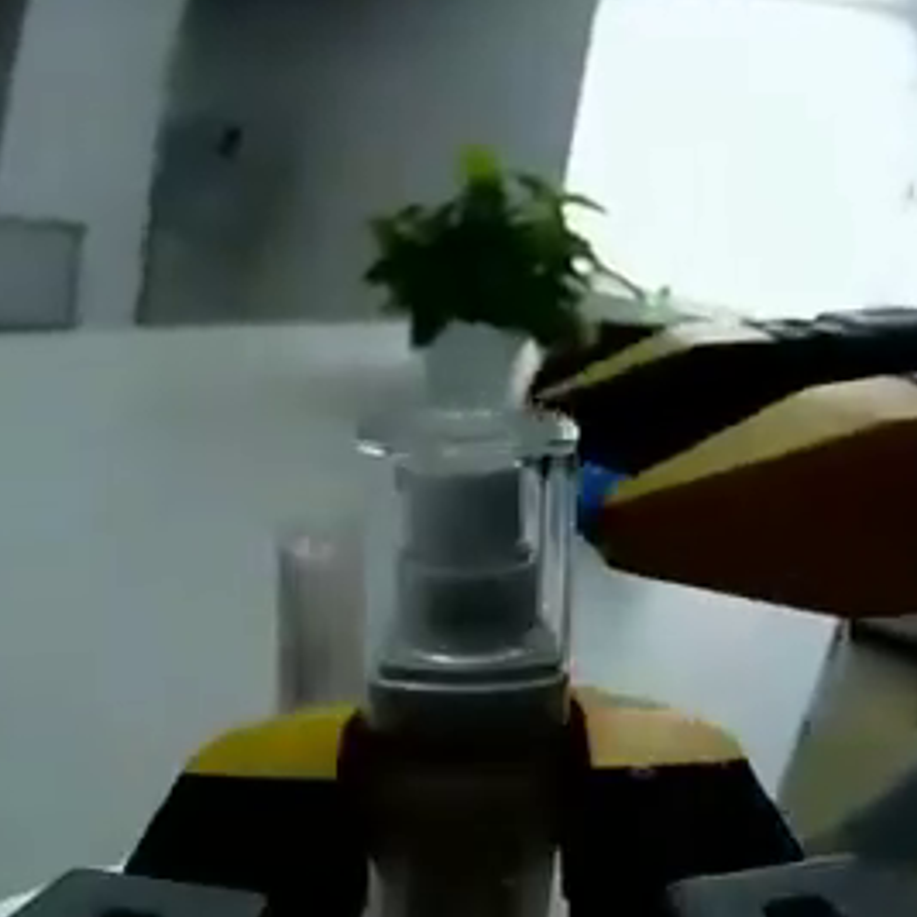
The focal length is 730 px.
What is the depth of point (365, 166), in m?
2.738
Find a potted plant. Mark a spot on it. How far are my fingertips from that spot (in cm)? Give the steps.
Where the fingertips would meet: pixel (425, 674), depth ≈ 12.4 cm
Potted plant: pixel (489, 269), depth ≈ 97.5 cm
Ahead = object depth - fingertip depth = 97.5 - 12.4 = 85.1 cm
Right of the fingertips ≈ 7.0 cm
Down from the fingertips ≈ -21.8 cm
Straight-line distance = sqrt(ahead^2 + right^2 + down^2) = sqrt(85.1^2 + 7.0^2 + (-21.8)^2) = 88.1 cm
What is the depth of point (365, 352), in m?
1.350
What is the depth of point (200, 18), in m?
3.147
